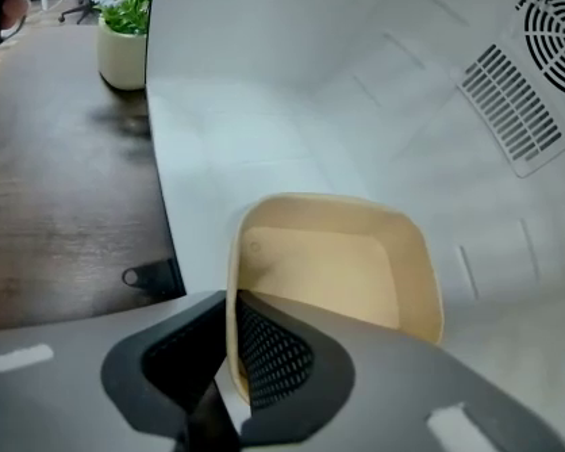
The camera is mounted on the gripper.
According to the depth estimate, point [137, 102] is 192 millimetres from the camera.
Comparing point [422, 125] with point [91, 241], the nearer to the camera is point [91, 241].
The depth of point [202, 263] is 136 millimetres.
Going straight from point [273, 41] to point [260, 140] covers 110 millimetres.
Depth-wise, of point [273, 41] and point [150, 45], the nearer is point [150, 45].
